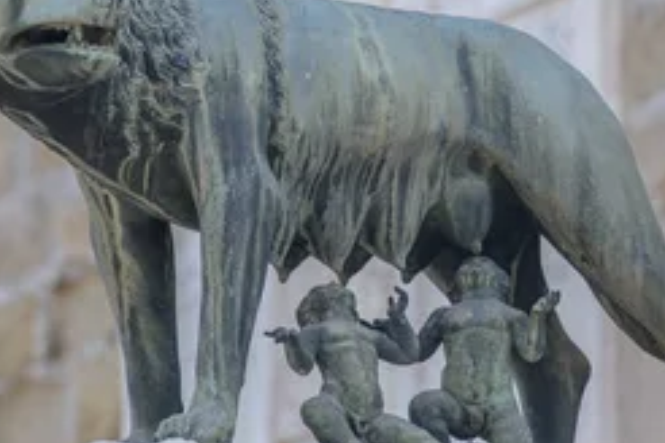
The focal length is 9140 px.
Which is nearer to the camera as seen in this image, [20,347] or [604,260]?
[604,260]

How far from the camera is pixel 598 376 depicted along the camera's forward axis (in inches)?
510

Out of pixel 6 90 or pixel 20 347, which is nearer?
pixel 6 90

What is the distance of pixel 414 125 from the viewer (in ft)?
28.4

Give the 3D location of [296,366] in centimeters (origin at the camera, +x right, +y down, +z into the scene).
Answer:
(-3, 13, 844)

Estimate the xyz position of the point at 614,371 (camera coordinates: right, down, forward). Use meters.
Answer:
(0.40, 0.21, 12.95)

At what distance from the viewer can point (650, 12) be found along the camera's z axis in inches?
519

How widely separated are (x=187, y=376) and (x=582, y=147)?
4.09 meters

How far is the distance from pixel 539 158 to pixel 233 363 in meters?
0.62

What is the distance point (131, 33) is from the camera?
27.3 ft

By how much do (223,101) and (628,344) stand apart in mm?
4625

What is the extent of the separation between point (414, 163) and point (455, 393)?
24 centimetres

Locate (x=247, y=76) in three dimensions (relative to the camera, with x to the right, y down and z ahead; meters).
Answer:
(-0.08, -0.13, 8.43)

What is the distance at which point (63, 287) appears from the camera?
52.1ft

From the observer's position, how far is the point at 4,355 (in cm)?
1613

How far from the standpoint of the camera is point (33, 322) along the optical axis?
16.0 metres

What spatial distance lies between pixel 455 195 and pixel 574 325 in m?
4.28

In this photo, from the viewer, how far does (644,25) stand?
43.3 feet

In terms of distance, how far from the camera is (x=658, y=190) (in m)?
13.0
